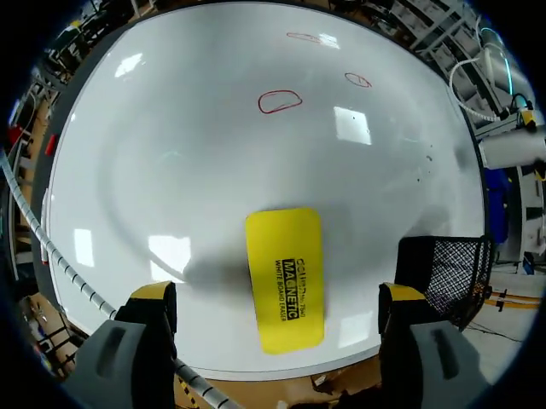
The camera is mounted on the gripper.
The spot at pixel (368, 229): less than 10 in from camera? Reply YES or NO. YES
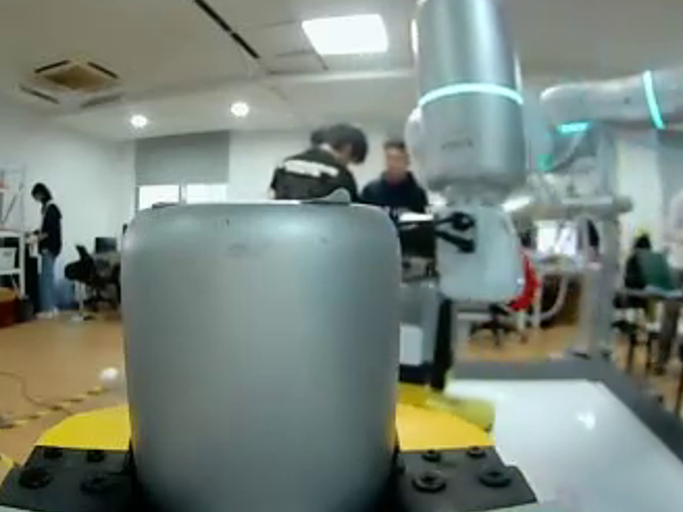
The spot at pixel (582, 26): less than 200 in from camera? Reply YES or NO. YES
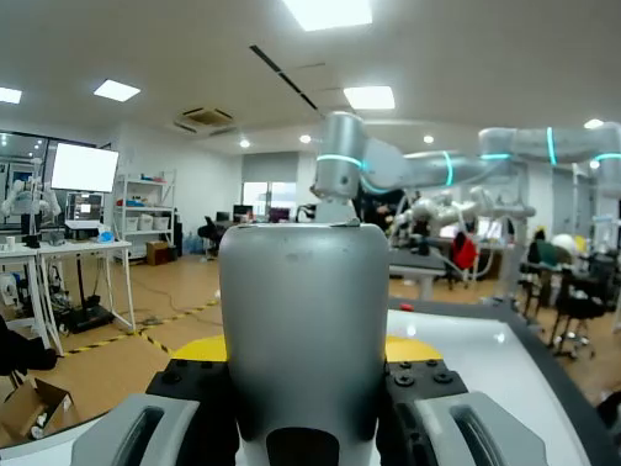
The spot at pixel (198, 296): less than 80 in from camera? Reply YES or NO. NO
